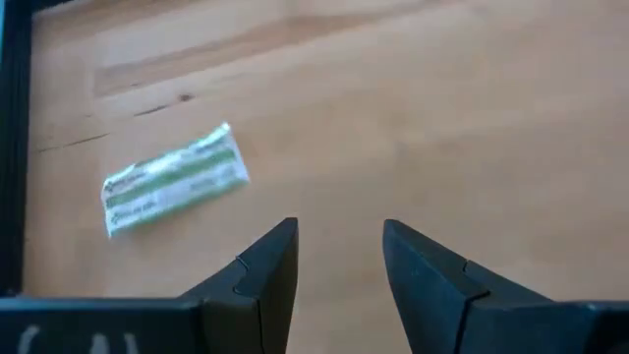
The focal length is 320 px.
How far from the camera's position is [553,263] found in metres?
0.159

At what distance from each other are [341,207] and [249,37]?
135 millimetres

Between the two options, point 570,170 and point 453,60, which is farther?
point 453,60

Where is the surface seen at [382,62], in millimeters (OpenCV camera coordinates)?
(42, -74, 200)

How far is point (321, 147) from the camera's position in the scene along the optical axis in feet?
0.628

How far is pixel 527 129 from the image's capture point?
0.177 meters

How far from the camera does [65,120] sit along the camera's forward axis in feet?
0.732

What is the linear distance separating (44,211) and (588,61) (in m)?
0.348

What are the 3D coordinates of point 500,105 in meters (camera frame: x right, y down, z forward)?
(0.106, -0.043, 0.182)

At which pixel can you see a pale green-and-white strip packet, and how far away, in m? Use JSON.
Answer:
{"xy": [173, 179], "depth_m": 0.199}

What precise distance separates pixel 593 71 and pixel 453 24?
8.2 cm

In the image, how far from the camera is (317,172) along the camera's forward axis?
188mm

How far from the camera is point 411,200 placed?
0.578 feet

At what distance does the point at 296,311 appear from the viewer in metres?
0.170

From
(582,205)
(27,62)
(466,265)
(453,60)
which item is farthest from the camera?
(27,62)

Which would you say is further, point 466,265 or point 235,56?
point 235,56

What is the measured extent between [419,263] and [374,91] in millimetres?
140

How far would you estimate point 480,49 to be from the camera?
0.193 meters
